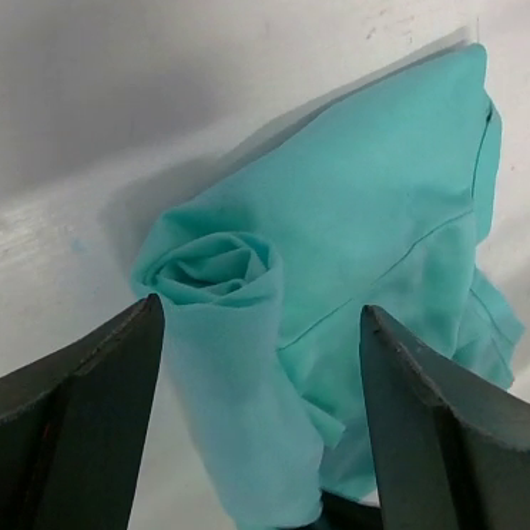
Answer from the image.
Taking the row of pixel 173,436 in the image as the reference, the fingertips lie above it.
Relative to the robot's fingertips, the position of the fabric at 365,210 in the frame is higher.
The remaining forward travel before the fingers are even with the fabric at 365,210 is 3.7 inches.
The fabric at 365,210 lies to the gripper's right.
